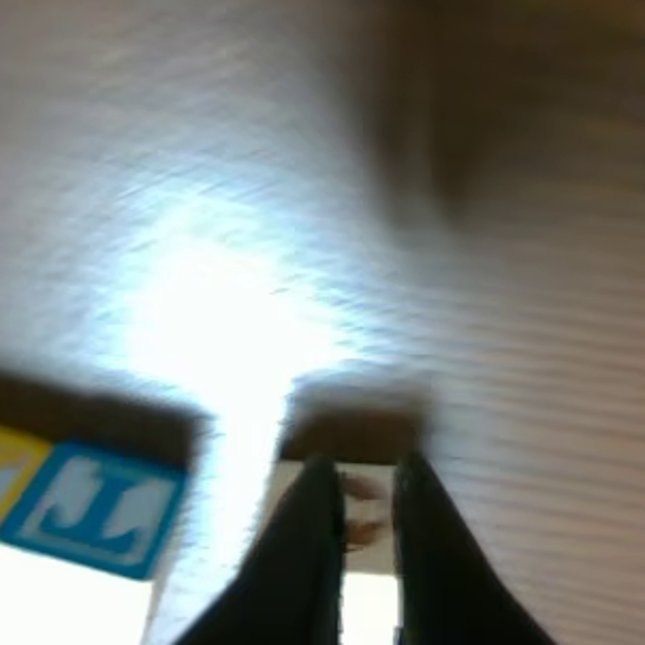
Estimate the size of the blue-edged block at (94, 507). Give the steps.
Physical span ≈ 2.8 cm
Edge pixels: (28, 489), (170, 528)
Span in the image = √((170 - 28)² + (528 - 489)²) = 147 px
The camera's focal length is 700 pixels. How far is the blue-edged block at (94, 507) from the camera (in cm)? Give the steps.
Depth = focal length · physical span / span in the image = 700 · 2.8 / 147 = 13.3 cm
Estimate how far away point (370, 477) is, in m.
0.14
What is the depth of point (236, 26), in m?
0.11
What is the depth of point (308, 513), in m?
0.08
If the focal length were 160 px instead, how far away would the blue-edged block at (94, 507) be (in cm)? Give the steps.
Depth = focal length · physical span / span in the image = 160 · 2.8 / 147 = 3.0 cm
